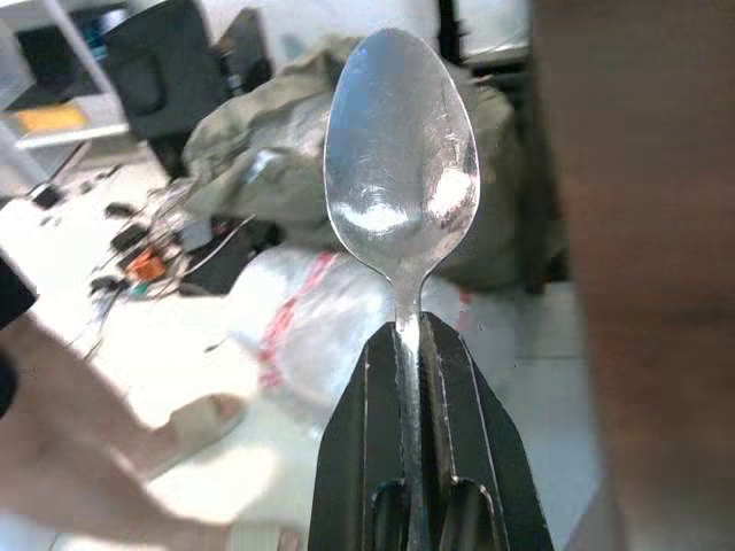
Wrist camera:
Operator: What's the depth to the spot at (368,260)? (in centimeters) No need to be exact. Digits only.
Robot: 13
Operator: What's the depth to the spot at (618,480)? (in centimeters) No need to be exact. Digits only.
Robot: 15
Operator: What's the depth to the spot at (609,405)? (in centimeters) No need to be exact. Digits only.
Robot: 17
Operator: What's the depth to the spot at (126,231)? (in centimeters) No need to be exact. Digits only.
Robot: 143
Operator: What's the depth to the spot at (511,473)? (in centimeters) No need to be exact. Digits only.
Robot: 7
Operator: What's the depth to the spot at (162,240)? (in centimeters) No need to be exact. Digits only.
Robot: 137
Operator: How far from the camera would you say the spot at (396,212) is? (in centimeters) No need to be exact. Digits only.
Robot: 13
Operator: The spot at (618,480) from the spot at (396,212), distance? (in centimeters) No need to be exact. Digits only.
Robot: 12
